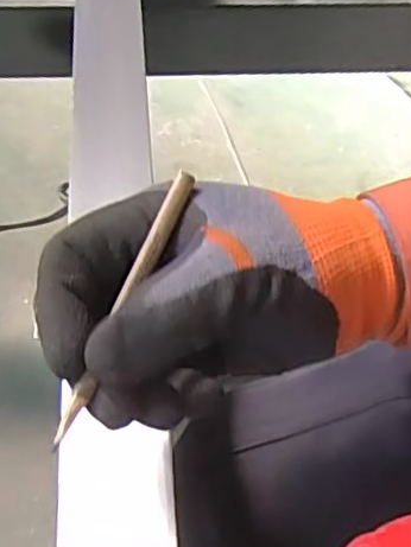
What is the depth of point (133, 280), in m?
0.257
